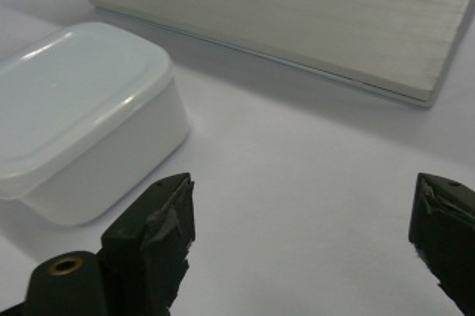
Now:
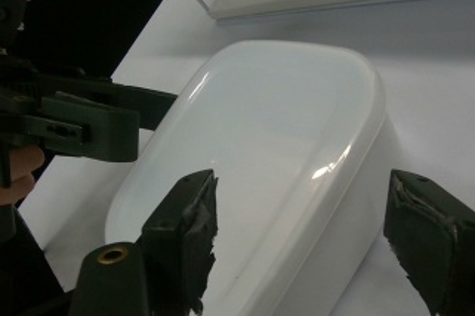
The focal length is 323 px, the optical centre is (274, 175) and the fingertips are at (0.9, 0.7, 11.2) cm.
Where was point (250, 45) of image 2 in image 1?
[107, 27]
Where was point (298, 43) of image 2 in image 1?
[135, 35]
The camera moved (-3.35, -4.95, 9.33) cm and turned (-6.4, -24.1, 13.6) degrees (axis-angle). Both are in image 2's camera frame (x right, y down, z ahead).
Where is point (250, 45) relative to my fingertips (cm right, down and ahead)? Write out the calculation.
Match in image 1: (107, 27)
Lens distortion: small, but the shift is too small to rely on once the turn is undone
Depth by eye ≈ 15.7 cm
Right of the camera = (x - centre x) * depth / focal length = (250 - 274) * 15.7 / 323 = -1.2 cm
Down from the camera = (y - centre y) * depth / focal length = (45 - 175) * 15.7 / 323 = -6.3 cm
From the fingertips = (right, down, depth) - fingertips = (-1.2, -6.3, 15.7) - (0.9, 0.7, 11.2) = (-2.1, -7.0, 4.5) cm
Would closing now pinch that exact spot? no
